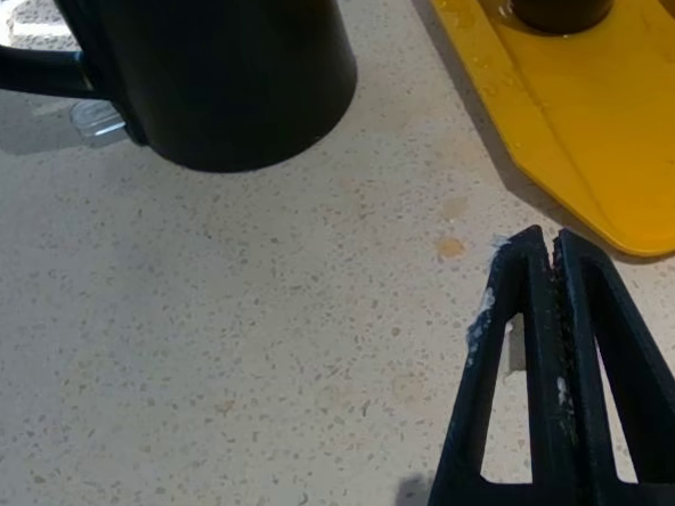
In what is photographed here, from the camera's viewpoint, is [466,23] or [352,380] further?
[466,23]

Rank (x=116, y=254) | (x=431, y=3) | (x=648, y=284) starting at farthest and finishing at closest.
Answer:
(x=431, y=3), (x=116, y=254), (x=648, y=284)

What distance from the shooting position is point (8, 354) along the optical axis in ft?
1.30

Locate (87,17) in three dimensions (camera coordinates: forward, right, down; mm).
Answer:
(371, -111, -107)

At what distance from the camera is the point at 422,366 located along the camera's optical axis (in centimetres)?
34.9

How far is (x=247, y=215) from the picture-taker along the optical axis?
0.42 metres

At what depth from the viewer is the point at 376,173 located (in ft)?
1.37

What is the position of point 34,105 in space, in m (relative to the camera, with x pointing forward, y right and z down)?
(0.494, -0.179, -0.088)

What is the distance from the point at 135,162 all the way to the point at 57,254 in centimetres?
6.7

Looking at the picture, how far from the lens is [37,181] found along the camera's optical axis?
458mm

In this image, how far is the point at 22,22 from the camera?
534 millimetres

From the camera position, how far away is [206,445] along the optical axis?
34.9 centimetres

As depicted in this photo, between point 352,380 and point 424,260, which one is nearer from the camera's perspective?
point 352,380

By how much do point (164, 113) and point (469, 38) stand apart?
6.67 inches

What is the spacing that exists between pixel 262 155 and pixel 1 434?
186 millimetres

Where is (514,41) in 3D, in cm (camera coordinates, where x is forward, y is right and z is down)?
(45.2, 10.9, -13.0)

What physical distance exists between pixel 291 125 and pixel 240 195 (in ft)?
0.15

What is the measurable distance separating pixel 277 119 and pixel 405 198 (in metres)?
0.08

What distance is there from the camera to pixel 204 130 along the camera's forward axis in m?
0.41

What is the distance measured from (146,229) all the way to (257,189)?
62mm

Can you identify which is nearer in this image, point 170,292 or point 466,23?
point 170,292

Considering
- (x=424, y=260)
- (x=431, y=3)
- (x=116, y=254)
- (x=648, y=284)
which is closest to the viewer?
(x=648, y=284)

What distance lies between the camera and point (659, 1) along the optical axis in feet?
1.48
